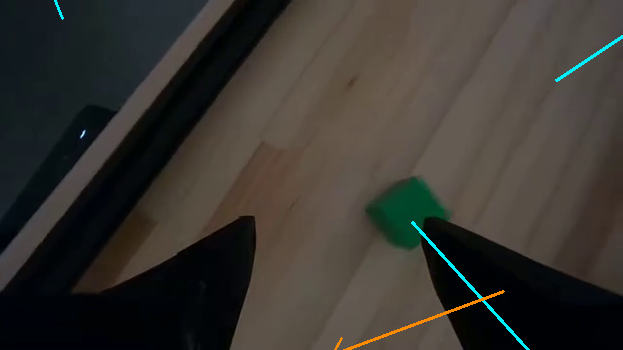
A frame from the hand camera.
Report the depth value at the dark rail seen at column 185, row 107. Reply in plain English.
It's about 17.5 centimetres away.

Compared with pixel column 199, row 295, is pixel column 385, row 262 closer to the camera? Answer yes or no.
no

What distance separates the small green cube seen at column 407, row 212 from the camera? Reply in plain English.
Roughly 16.9 centimetres from the viewpoint.

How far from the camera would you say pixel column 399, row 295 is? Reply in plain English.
19.2 centimetres or so.

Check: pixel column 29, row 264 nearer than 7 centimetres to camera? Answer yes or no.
no

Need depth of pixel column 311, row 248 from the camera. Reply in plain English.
About 18.8 centimetres.

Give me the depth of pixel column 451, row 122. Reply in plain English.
About 20.9 centimetres.

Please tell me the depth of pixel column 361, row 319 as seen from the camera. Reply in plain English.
18.7 centimetres from the camera.

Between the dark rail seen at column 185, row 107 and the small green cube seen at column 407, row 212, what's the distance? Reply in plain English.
My estimate is 13.5 centimetres.

